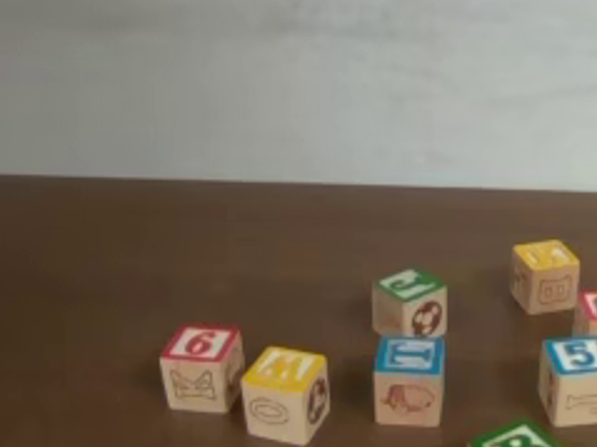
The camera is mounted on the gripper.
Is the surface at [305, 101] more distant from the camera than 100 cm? nope
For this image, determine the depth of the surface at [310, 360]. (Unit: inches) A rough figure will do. 15 in
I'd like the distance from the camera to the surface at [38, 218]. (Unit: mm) 619 mm
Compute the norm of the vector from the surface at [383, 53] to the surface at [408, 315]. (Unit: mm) 234 mm
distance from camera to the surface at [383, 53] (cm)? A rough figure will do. 58 cm
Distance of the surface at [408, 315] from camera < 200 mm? nope
